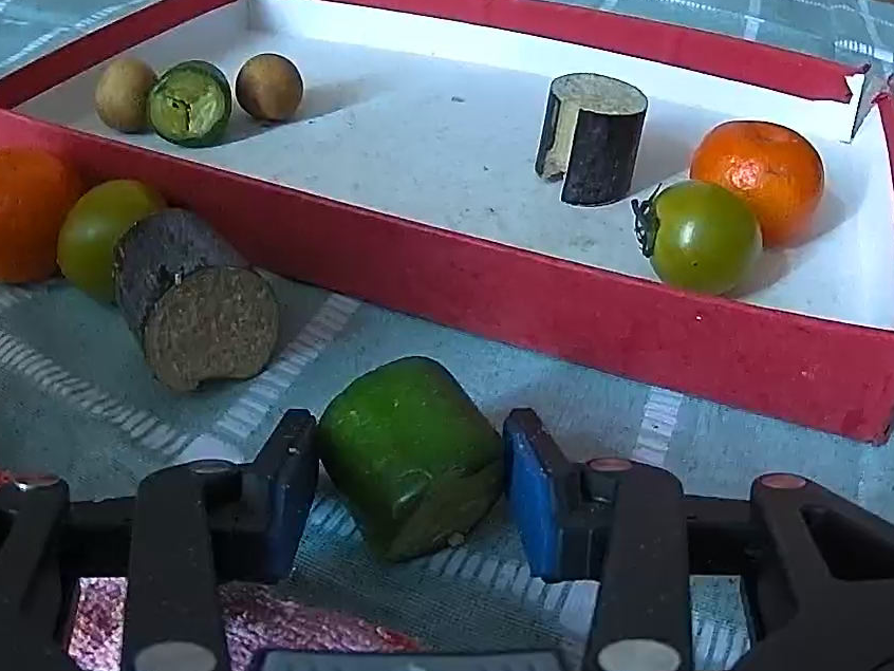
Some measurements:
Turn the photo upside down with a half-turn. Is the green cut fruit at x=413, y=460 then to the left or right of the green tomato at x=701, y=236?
Right.
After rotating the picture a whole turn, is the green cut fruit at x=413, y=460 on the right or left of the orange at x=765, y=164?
Left.
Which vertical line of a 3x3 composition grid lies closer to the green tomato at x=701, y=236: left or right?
Right.
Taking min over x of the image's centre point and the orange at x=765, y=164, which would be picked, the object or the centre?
The centre.
